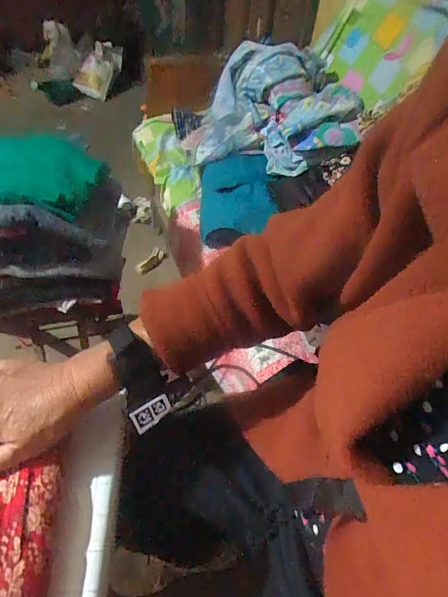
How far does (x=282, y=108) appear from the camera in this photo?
981mm

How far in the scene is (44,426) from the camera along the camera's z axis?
321 mm

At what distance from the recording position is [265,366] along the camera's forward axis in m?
0.609

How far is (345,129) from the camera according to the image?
29.90 inches

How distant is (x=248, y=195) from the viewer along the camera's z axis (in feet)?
2.841

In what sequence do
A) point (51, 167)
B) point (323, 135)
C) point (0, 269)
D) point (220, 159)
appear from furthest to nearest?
1. point (220, 159)
2. point (323, 135)
3. point (0, 269)
4. point (51, 167)

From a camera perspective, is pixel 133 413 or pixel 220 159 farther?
pixel 220 159

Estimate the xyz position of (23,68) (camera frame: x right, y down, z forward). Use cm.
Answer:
(-110.7, -126.8, 204.6)

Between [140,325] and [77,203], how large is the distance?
0.307 metres

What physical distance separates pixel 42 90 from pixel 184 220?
1832mm

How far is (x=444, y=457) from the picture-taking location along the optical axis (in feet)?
0.646

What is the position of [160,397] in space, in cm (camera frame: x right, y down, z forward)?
(-6.2, 9.5, 35.9)

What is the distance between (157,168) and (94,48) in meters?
1.845

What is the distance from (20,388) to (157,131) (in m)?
0.916

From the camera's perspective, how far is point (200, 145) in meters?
0.946

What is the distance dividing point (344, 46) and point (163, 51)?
0.549 metres

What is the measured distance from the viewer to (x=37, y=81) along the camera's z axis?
2.004 metres

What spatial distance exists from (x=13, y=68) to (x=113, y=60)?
1.932 feet

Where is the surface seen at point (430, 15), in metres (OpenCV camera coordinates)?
(0.519, -0.713, 0.935)

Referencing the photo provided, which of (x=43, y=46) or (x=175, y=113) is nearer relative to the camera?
(x=175, y=113)

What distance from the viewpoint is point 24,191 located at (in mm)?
539

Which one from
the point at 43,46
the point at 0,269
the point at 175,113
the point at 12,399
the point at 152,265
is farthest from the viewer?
the point at 43,46
